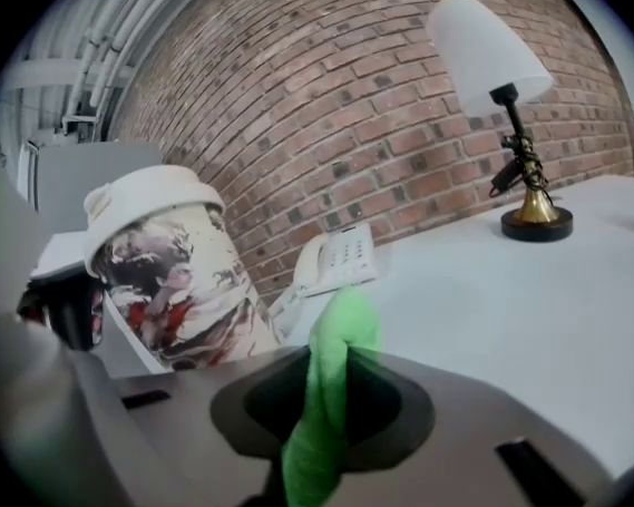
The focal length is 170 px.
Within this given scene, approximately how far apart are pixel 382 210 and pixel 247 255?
48.3 cm

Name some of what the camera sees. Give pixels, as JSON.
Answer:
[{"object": "green cloth", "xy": [328, 412]}, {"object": "lamp", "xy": [489, 49]}]

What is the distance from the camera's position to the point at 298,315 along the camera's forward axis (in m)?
0.280

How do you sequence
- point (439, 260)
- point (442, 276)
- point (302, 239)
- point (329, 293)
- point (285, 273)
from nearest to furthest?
point (442, 276) → point (439, 260) → point (329, 293) → point (302, 239) → point (285, 273)

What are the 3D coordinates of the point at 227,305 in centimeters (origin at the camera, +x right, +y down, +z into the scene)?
(-4.5, 2.6, 7.7)

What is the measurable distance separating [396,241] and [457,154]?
279 millimetres

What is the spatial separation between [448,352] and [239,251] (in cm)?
65.6

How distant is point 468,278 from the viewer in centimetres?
16.4

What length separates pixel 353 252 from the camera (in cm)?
33.0

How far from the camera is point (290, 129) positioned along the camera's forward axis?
0.413 meters

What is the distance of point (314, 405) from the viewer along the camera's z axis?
88 millimetres

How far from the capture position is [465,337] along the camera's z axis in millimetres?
105

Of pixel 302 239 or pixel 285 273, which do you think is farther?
pixel 285 273

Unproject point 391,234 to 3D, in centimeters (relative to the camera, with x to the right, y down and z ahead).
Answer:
(20.0, -5.3, 42.4)

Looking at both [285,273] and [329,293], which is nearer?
[329,293]

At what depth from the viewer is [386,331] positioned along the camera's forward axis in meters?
0.162

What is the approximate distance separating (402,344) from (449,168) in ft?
1.415

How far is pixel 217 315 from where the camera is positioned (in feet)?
0.237
